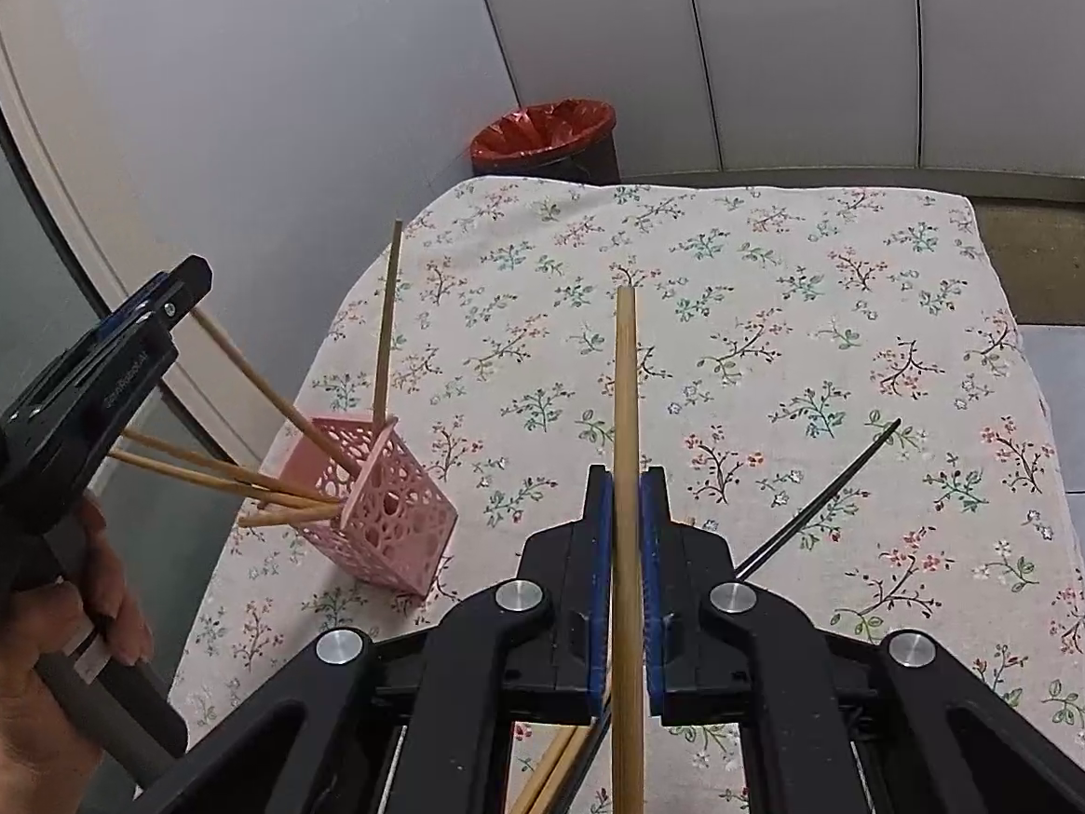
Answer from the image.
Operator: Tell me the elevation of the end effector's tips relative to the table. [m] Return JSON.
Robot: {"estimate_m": 0.193}
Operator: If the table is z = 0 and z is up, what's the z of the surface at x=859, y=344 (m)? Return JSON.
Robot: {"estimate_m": 0.000}
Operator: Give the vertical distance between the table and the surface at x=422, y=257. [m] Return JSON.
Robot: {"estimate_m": 0.026}
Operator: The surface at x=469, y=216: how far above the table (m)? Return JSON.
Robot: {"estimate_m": 0.029}
